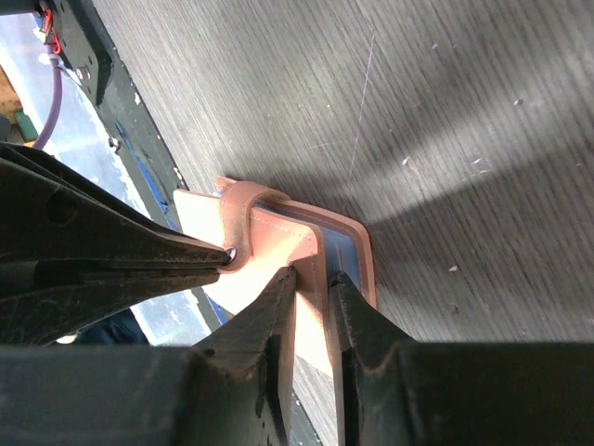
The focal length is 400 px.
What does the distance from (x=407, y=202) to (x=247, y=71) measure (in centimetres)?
8.4

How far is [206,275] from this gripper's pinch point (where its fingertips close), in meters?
0.04

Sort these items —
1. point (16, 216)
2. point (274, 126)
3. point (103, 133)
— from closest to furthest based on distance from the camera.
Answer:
point (16, 216), point (274, 126), point (103, 133)

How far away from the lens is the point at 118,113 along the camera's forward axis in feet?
1.01

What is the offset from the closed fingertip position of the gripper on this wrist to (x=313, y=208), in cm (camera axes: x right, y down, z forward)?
(0.0, -2.5, 0.6)

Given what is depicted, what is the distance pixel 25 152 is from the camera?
5.37 inches

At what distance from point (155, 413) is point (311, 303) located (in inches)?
4.46

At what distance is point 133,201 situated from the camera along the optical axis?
1.231 ft

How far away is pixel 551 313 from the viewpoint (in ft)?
0.31

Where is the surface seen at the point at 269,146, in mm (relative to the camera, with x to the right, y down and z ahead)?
(-11, -32, 167)

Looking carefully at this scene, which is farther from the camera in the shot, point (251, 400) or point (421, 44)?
point (421, 44)

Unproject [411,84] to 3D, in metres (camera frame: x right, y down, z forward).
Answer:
(0.030, -0.036, 0.102)

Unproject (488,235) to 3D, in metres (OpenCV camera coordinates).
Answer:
(0.050, 0.003, 0.101)

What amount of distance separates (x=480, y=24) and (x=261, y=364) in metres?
0.08

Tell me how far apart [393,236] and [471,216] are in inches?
1.20

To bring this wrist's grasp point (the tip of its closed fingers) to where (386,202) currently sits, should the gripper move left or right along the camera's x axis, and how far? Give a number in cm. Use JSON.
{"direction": "right", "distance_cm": 2.2}

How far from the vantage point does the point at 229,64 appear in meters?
0.17

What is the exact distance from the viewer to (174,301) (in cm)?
41.9

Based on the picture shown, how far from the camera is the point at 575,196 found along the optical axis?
80 millimetres

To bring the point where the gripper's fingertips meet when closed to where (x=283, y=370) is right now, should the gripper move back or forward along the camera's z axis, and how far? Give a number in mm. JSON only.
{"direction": "back", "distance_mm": 59}

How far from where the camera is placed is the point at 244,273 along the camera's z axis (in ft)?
0.58

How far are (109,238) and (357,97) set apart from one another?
80 mm

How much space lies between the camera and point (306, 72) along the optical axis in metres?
0.13

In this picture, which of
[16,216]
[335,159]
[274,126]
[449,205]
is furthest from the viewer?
[274,126]

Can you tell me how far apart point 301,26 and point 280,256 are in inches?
3.03

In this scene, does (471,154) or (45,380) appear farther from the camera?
(471,154)
